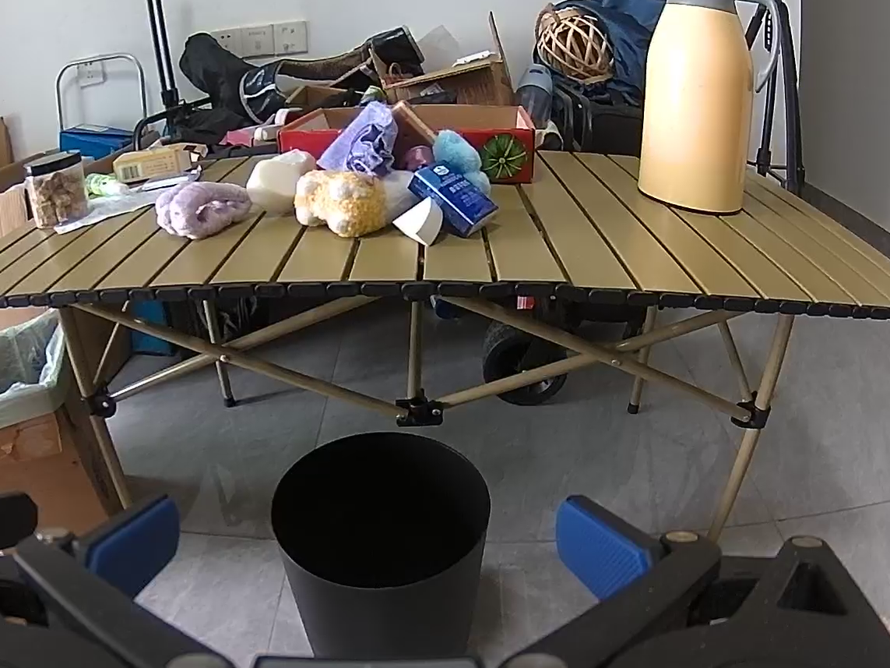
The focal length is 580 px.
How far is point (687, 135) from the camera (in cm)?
57.3
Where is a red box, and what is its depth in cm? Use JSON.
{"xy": [313, 132], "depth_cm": 71.6}
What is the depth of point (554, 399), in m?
1.147
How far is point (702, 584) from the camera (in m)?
0.073
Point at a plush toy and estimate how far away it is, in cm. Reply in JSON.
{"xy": [343, 199], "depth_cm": 52.5}
